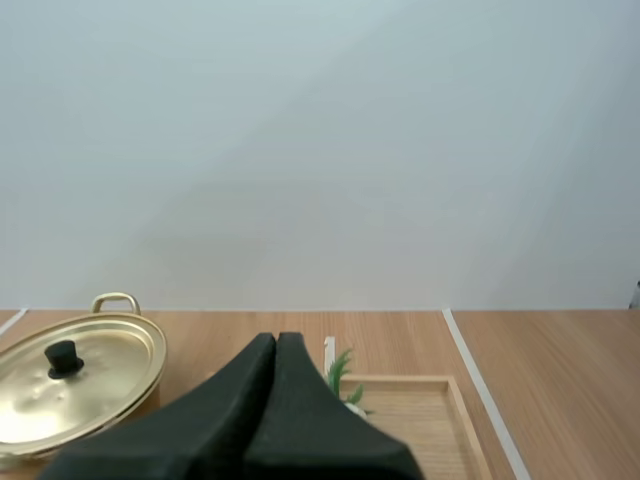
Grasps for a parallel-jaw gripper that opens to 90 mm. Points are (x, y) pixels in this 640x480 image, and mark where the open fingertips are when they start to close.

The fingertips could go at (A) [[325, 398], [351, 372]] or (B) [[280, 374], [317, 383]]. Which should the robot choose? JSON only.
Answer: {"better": "A", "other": "misses"}

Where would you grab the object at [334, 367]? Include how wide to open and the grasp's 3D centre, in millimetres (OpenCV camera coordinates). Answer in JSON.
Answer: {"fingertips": [[323, 378], [354, 391]], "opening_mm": 33, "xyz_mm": [15, 132, 362]}

